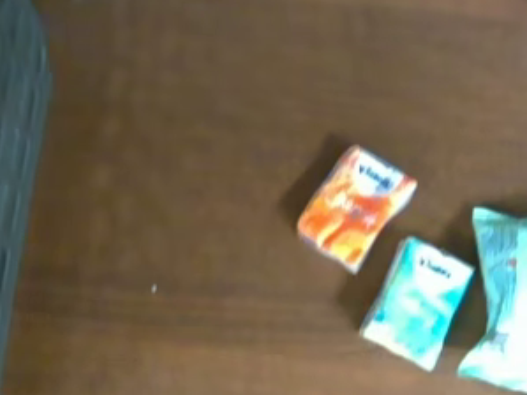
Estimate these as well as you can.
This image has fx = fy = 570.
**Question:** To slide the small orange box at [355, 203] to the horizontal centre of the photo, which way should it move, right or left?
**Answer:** Left.

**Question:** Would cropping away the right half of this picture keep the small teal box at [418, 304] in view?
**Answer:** No.

